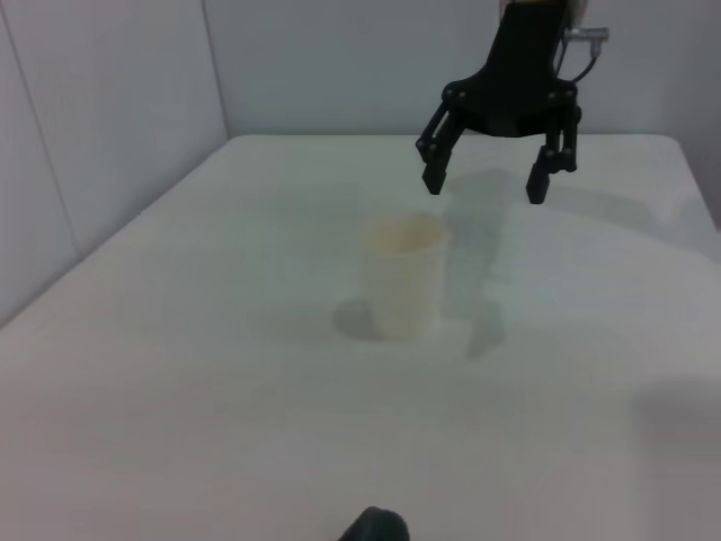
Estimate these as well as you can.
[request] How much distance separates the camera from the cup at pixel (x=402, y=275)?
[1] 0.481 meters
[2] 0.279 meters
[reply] [1]
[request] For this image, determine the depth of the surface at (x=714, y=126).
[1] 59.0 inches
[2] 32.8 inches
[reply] [2]
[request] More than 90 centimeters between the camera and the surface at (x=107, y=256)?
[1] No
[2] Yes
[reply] [1]
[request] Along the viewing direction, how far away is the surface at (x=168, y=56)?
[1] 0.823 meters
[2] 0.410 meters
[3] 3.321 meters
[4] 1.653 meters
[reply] [1]
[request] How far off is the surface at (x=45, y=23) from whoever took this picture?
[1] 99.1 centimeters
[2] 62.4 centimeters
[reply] [2]
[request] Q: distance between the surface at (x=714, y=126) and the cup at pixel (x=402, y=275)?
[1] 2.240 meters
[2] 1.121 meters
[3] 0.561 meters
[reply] [3]
